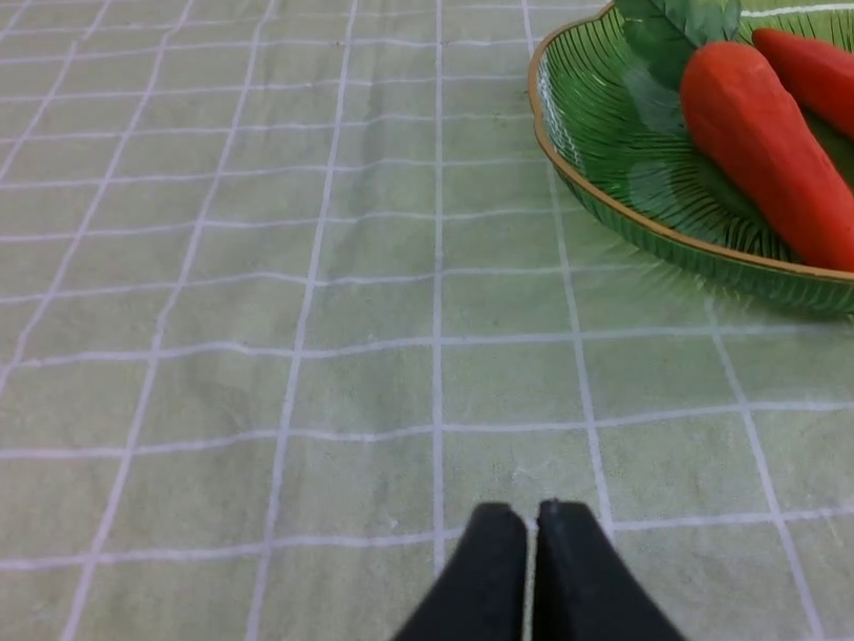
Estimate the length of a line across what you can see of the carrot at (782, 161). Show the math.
True size: about 3.3 cm
Endpoints: (741, 190), (815, 140)
Size in the image = sqrt((815 - 741)^2 + (190 - 140)^2) = 89 px
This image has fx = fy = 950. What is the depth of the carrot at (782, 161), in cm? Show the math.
Distance = focal length * true size / size in the image = 950 * 3.3 / 89 = 35.2 cm
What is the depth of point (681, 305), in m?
0.335
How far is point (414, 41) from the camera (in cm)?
50.0
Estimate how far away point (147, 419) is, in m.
0.300
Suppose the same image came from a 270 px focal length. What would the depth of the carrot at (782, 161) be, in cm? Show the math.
Distance = focal length * true size / size in the image = 270 * 3.3 / 89 = 10.0 cm
